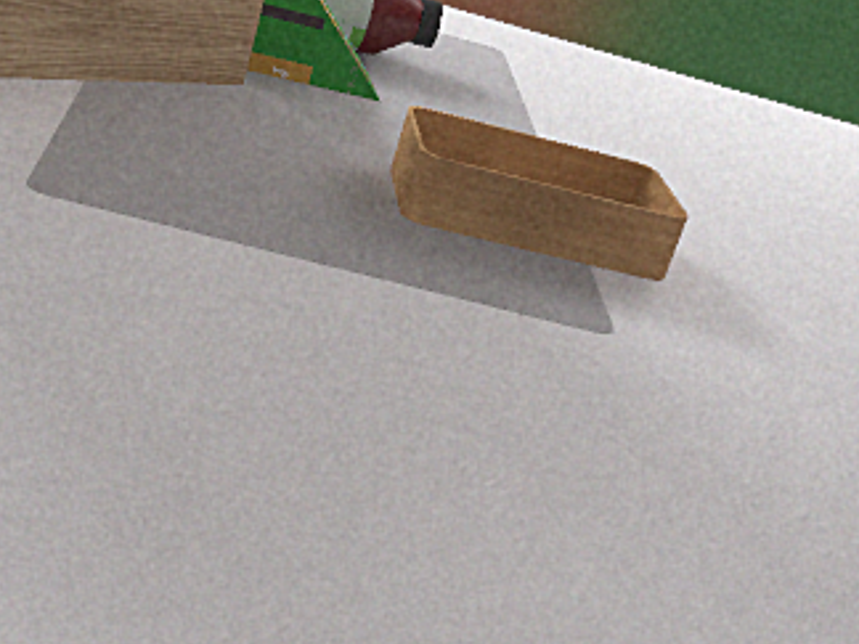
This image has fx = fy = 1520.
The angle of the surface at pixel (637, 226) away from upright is 0 degrees.
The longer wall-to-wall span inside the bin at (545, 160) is 13 cm.
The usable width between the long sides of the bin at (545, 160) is 8 cm.
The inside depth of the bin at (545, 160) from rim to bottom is 3 cm.
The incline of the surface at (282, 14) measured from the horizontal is 90 degrees.
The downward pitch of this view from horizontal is 22 degrees.
